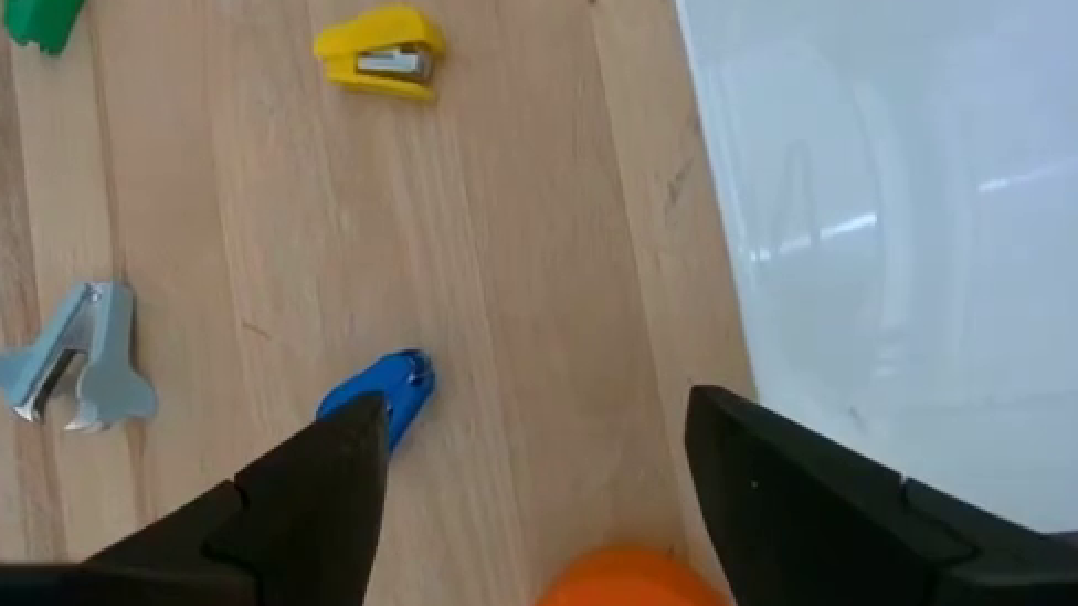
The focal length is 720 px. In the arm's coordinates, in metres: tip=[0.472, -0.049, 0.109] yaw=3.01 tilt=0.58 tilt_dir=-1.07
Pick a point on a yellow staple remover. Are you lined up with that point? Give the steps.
Yellow staple remover: at (381, 54)
Spot straight below the gripper: (632, 391)
Gap right in the picture ≈ -0.072 m
Gap up in the picture ≈ 0.102 m
Picture right, in the arm's axes = (cos(yaw), sin(yaw)) = (cos(3.01), sin(3.01)) = (-0.991, 0.131)
Picture up, in the arm's axes = (-sin(yaw), cos(yaw)) = (-0.131, -0.991)
Move = gap right · picture right + gap up · picture up = -0.072 · (-0.991, 0.131) + 0.102 · (-0.131, -0.991) = (0.058, -0.111) m
New position = tip + move = (0.472, -0.049) + (0.058, -0.111) = (0.530, -0.160) m
Distance to move = √(0.058² + (-0.111)²) = 0.125 m
Lined up (within 0.02 m)? 0.125 ≥ 0.02, so no
